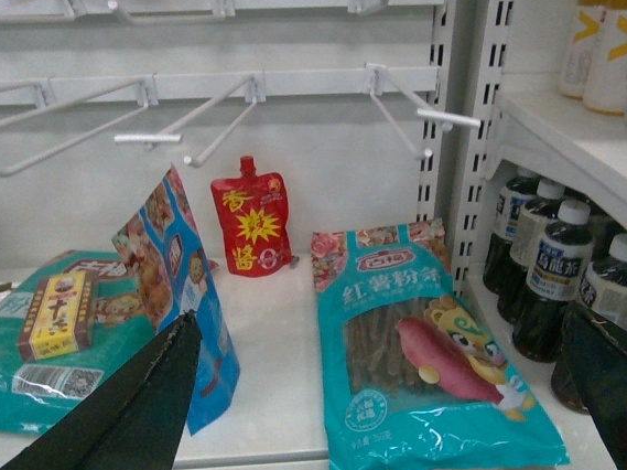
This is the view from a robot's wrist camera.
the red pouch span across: 9.5 cm
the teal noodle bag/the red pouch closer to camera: The teal noodle bag
